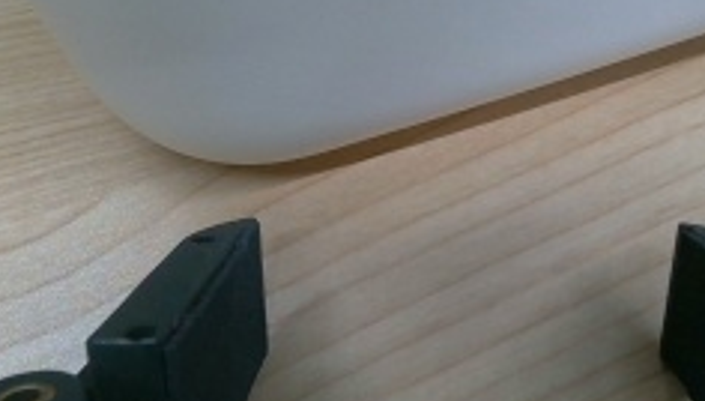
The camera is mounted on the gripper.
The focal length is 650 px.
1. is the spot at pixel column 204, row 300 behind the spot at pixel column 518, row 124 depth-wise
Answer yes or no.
No
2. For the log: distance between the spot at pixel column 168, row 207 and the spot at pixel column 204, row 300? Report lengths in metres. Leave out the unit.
0.051
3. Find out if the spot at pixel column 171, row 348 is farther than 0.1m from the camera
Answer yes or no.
No
